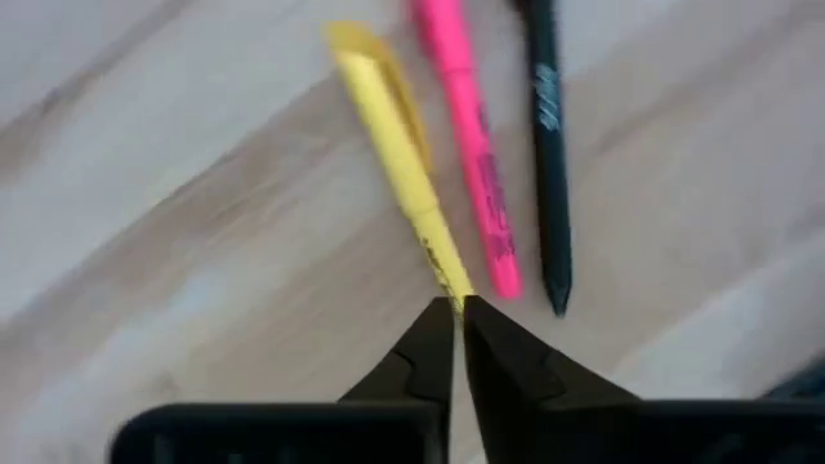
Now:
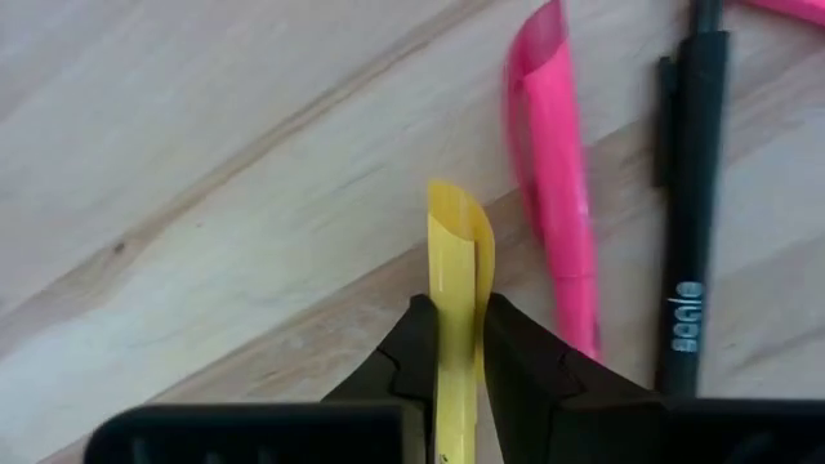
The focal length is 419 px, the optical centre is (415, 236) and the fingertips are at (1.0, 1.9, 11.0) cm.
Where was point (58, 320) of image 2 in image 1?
out of view
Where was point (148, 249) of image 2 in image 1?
[82, 101]
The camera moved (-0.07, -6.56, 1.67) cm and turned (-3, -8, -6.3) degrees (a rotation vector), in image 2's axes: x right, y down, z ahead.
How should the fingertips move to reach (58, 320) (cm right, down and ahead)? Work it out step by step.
In image 1: out of view, so can't triangulate
Depth ≈ 14.2 cm
Right of the camera ≈ -12.3 cm
Down from the camera ≈ 2.9 cm
Offset = (right, down, depth) − fingertips = (-12.3, 2.9, 14.2) − (1.0, 1.9, 11.0) = (-13.3, 1.0, 3.2) cm
Is that point where the fingertips would close? no
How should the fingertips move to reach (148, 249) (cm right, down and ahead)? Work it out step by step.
In image 1: (82, 101)
Lens distortion: small
Without the rotation = (82, 101) rotated by (3, 8, 6.3) degrees = (179, 59)
Disparity in y = 59 − 249 = -190 px
Pixels from centre = 59 − 236 = -177 px
Depth = (focal length × move down − pixels from centre × move ahead) ÷ disparity = (419 × (-6.56) − (-177) × 1.67) ÷ (-190) = (-2748.64 − (-295.59)) ÷ (-190) = -2453.05 ÷ (-190) = 12.9 cm
Right of the camera = (x − centre x) × depth ÷ focal length = (148 − 415) × 12.9 ÷ 419 = -8.2 cm
Down from the camera = (y − centre y) × depth ÷ focal length = (249 − 236) × 12.9 ÷ 419 = 0.4 cm
Offset = (right, down, depth) − fingertips = (-8.2, 0.4, 12.9) − (1.0, 1.9, 11.0) = (-9.2, -1.5, 1.9) cm
Is that point where the fingertips would close? no
